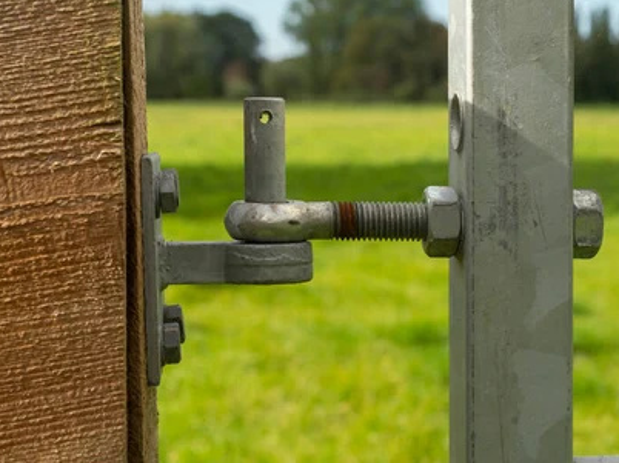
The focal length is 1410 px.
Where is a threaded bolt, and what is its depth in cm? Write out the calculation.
Pixel: (381, 220)
Opposite edges: (334, 220), (427, 222)
Apparent size = sqrt((427 - 334)^2 + (222 - 220)^2) = 93 px
Real size: about 4.5 cm
Distance from the camera = focal length * real size / apparent size = 1410 * 4.5 / 93 = 68.2 cm
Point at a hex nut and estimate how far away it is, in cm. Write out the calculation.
Pixel: (442, 222)
Opposite edges: (442, 188), (442, 257)
Apparent size = 257 - 188 = 69 px
Real size: about 3.2 cm
Distance from the camera = focal length * real size / apparent size = 1410 * 3.2 / 69 = 65.4 cm
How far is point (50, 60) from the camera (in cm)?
60.2
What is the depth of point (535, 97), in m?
0.65
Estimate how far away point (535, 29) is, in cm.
64.9
